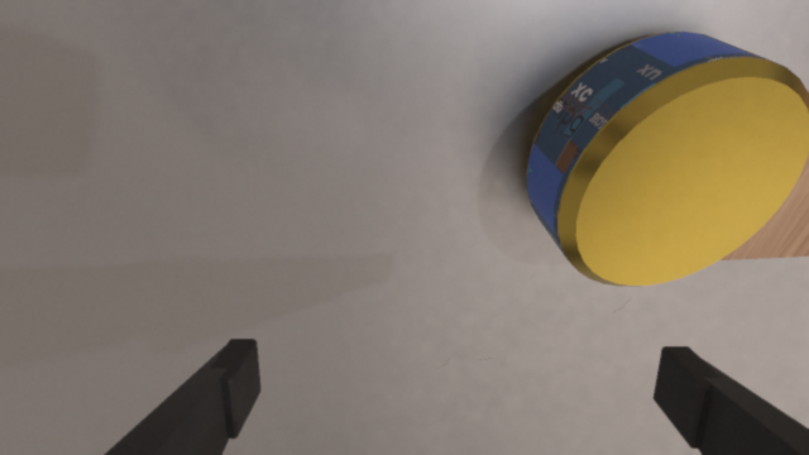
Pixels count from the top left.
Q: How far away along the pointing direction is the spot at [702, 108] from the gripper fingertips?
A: ~0.045 metres
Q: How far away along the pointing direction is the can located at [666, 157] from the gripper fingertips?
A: ~0.050 metres
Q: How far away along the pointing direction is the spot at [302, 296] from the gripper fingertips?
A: ~0.085 metres
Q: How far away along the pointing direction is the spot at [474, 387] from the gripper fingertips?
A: ~0.129 metres
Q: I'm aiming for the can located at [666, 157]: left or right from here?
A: Right
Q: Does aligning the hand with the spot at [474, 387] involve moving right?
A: Yes
